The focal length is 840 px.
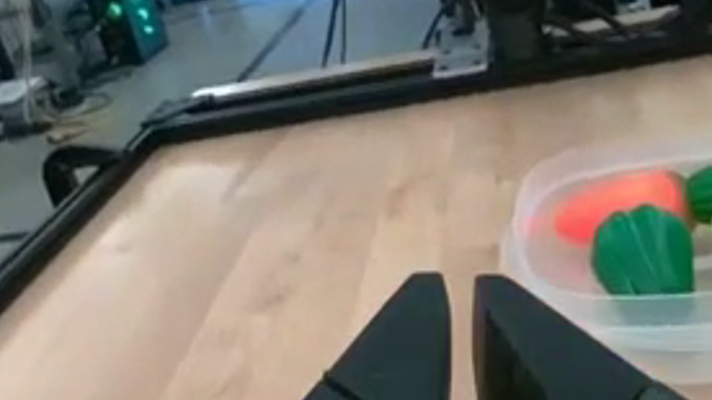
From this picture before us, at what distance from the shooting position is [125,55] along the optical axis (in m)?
4.591

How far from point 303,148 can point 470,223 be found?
0.772 feet

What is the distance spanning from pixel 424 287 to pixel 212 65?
13.220 ft

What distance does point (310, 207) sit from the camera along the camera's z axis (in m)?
0.608

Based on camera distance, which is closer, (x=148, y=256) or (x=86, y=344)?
(x=86, y=344)

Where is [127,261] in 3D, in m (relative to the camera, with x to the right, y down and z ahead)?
(-0.162, 0.043, 0.601)

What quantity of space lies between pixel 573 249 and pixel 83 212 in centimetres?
42.5

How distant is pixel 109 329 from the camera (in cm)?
51.9

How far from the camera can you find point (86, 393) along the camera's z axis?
0.462m

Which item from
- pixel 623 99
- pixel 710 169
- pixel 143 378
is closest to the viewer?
pixel 710 169

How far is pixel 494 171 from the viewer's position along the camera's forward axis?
0.588m

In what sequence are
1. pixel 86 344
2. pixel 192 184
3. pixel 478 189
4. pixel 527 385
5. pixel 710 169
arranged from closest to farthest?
pixel 527 385
pixel 710 169
pixel 86 344
pixel 478 189
pixel 192 184

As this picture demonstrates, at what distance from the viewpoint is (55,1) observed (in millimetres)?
4220

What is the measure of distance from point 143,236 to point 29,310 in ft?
0.327

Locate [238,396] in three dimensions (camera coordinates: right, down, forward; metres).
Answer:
(-0.058, 0.098, 0.425)

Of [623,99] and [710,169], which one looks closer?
[710,169]

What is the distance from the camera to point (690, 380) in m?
0.347

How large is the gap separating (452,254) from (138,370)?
19.1cm

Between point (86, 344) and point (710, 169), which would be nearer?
point (710, 169)

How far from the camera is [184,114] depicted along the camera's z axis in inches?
33.43

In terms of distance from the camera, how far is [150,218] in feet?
2.170

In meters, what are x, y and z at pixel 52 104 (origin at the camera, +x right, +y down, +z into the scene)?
(-1.494, -0.474, 4.164)

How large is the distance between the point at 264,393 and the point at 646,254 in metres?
0.196
